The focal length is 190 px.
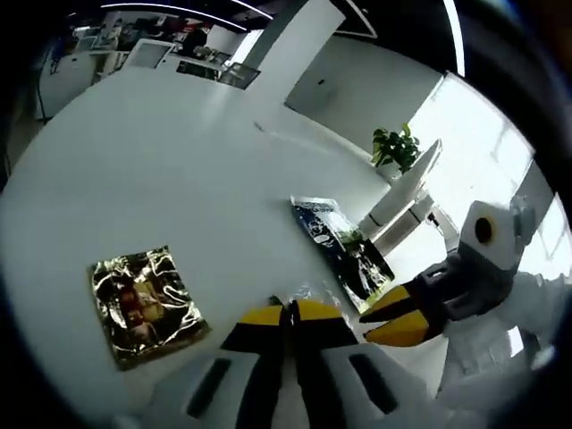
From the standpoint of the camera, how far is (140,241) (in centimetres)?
9.8

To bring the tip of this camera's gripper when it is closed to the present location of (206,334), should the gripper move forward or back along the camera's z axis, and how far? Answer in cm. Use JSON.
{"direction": "back", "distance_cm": 4.0}

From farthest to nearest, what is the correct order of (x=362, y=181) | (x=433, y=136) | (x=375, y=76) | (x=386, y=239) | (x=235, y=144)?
(x=375, y=76) → (x=433, y=136) → (x=362, y=181) → (x=235, y=144) → (x=386, y=239)

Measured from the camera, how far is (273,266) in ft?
0.487

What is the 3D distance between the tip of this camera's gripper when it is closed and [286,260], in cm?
3.8

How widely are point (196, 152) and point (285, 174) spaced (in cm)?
13.6

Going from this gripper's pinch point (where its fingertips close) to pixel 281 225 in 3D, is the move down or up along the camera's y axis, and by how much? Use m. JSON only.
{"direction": "up", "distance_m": 0.039}

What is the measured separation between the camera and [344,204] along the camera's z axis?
0.325 meters

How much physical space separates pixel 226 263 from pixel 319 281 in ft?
0.276

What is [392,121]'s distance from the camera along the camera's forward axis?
7.113 ft

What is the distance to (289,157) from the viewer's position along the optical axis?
1.133 ft

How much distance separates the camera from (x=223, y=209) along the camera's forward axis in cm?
16.4

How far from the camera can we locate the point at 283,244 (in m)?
0.173

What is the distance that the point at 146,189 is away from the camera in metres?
0.128

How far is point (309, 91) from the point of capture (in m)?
2.959

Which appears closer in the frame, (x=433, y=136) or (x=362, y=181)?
(x=362, y=181)

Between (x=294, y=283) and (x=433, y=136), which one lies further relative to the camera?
(x=433, y=136)

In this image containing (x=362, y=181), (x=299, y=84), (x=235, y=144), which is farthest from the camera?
(x=299, y=84)

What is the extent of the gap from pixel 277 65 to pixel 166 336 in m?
3.037

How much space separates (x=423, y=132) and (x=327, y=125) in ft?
5.101

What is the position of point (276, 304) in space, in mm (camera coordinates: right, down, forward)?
(-9, 64, 124)

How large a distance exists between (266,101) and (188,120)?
69.6cm

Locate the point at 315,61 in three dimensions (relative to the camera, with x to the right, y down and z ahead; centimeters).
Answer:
(51.9, -300.5, 277.0)

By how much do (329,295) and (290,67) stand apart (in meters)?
3.088

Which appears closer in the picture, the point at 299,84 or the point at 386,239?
the point at 386,239

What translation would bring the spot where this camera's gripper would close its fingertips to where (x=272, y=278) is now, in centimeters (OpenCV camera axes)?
(-1.1, -0.1, 1.5)

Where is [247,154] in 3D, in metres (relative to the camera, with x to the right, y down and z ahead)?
(-0.064, -0.091, 0.269)
